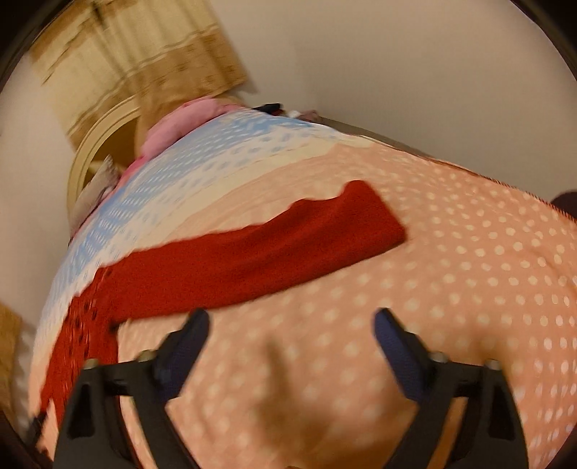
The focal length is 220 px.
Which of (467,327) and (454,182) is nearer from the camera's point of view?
(467,327)

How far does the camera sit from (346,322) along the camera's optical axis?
0.151 metres

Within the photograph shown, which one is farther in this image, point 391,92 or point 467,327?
point 391,92

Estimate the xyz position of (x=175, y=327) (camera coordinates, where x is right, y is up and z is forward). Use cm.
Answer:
(-12.1, -8.2, 19.9)

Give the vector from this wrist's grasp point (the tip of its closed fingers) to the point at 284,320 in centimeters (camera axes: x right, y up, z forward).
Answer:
(-0.6, -1.9, 3.8)

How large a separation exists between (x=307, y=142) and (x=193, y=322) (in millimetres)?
400

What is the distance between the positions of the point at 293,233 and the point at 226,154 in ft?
1.256

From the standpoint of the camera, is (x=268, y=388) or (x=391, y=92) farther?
(x=391, y=92)

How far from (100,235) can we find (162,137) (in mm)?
723

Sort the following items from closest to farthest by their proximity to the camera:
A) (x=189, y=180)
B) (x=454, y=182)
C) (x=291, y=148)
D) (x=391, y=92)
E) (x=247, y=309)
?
(x=247, y=309)
(x=454, y=182)
(x=291, y=148)
(x=189, y=180)
(x=391, y=92)

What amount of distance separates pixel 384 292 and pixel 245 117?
831 mm

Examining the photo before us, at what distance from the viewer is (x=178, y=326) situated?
19.9cm

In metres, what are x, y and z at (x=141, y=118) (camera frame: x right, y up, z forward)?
(-1.123, 0.978, 1.171)

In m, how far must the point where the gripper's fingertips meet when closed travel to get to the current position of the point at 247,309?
0.069

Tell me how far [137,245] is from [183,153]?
0.509 meters

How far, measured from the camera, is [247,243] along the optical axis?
237 mm

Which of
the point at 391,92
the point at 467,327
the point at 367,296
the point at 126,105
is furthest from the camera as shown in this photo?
the point at 126,105

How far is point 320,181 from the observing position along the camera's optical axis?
29.2cm

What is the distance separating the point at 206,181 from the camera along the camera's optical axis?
425 millimetres

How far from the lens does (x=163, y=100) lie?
1160 mm

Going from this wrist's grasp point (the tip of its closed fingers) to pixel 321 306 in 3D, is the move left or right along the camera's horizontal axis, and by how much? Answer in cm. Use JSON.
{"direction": "right", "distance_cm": 2.2}

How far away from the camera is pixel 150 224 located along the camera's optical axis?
0.408m

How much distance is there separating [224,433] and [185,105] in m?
1.734

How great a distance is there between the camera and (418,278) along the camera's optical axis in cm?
15.4

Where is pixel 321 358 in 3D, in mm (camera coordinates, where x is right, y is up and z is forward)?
(21, -75, 138)

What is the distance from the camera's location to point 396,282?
15.9 cm

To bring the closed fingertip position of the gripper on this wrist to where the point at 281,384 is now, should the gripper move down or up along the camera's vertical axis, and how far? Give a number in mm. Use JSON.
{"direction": "down", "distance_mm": 57}
